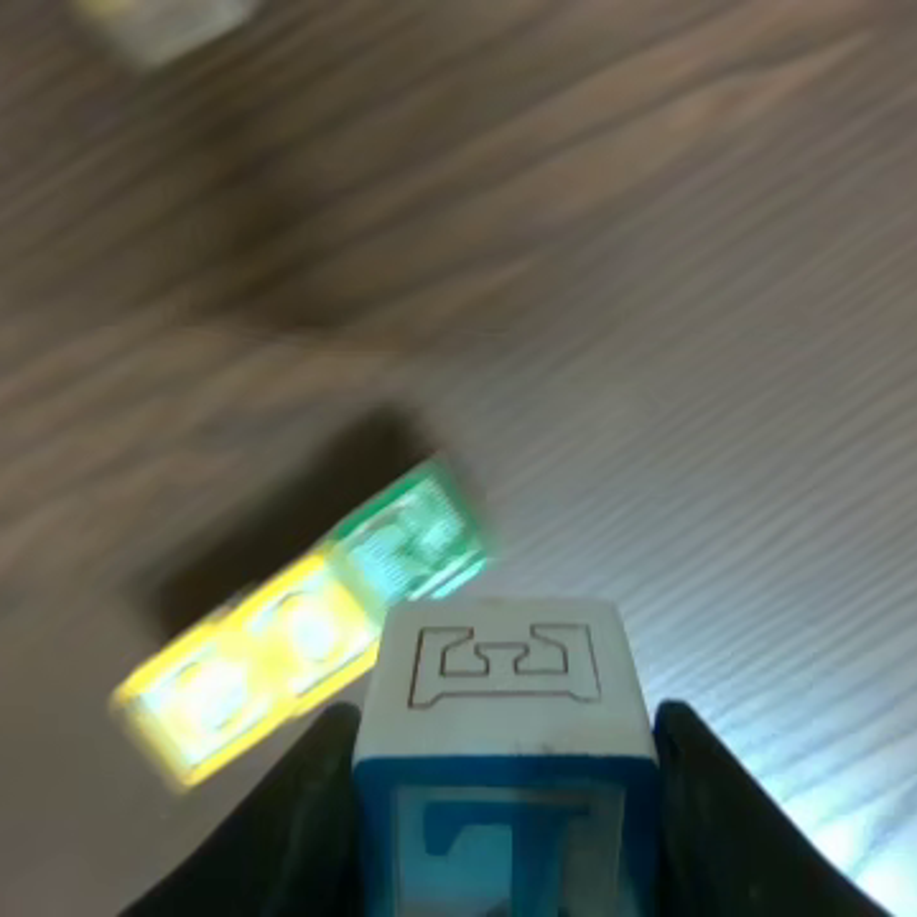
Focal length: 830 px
### Check whether the width of the yellow block at (263,661) is under 2 cm.
[A] No
[B] Yes
A

### How big is the yellow block at (263,661) along its longest side?
[A] 20.1 cm
[B] 6.1 cm
[C] 11.1 cm
B

### Can you tell how far the yellow block at (263,661) is from the camera?
[A] 19.5 cm
[B] 161.8 cm
[C] 39.5 cm
[D] 79.9 cm
A

